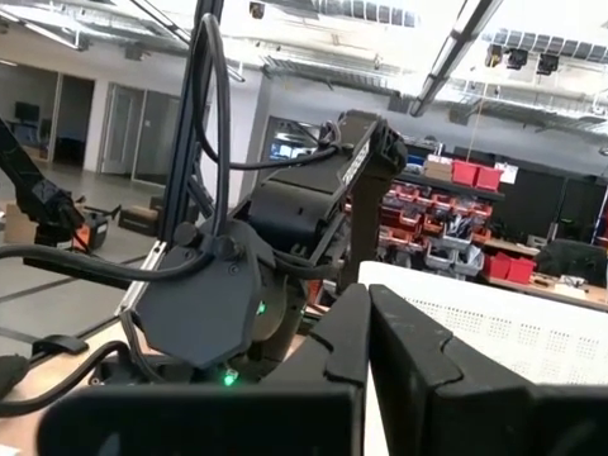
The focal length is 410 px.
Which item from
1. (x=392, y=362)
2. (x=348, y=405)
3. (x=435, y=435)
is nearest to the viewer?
(x=348, y=405)

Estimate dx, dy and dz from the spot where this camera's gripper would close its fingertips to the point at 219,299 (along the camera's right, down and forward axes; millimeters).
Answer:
(-61, 19, 115)

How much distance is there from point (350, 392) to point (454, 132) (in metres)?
4.479

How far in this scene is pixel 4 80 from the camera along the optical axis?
429.1cm

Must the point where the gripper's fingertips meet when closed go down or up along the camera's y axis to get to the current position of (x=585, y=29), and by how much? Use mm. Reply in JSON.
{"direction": "up", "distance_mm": 1495}

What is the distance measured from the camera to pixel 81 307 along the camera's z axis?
7.595 feet

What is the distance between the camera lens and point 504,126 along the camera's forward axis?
395.4 centimetres

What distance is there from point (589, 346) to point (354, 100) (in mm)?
4351

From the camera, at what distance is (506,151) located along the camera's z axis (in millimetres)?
3950

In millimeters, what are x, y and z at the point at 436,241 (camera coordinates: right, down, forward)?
(678, 68, 2066)

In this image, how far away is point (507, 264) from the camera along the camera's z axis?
2.003m

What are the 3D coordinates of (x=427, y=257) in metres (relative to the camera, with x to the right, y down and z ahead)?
(0.645, 0.155, 2.110)

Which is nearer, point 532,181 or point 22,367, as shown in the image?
point 22,367

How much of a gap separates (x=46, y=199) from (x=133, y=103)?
13.932ft

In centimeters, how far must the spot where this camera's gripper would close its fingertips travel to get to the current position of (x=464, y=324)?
29.9

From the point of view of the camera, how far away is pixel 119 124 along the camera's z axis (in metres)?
4.570

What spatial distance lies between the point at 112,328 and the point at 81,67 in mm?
4759

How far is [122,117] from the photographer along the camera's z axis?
4563mm

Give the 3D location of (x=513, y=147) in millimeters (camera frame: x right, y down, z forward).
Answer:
(2064, -792, 3929)

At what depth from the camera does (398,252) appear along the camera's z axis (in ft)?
7.296

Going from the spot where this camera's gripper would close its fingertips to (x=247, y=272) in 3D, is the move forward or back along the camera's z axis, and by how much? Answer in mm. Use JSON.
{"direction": "forward", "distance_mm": 116}

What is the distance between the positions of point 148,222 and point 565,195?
12.044 ft

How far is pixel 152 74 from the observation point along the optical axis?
14.647ft

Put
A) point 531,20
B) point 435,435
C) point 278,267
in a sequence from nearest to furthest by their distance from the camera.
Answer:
point 435,435 → point 278,267 → point 531,20

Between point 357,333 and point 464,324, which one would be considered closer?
point 357,333

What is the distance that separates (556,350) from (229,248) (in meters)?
0.309
